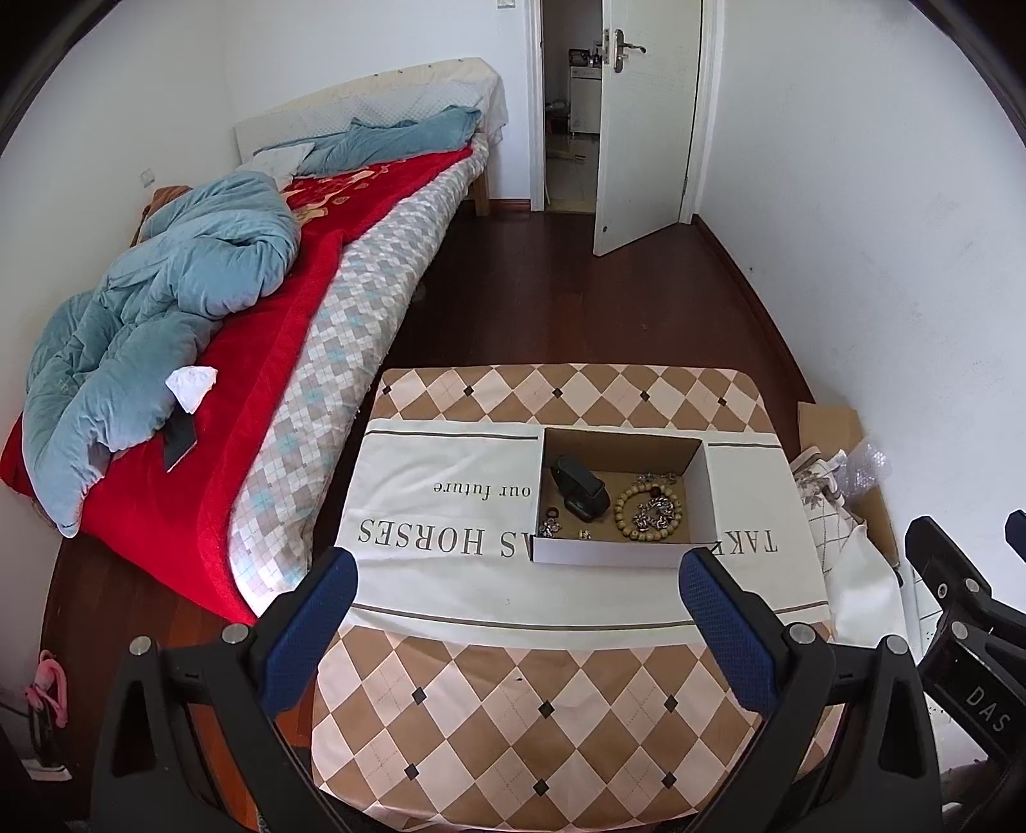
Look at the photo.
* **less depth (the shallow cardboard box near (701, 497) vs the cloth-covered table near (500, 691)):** cloth-covered table
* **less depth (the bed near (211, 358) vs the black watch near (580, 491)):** black watch
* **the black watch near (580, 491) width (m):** 0.076
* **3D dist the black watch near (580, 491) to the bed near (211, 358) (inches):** 26.6
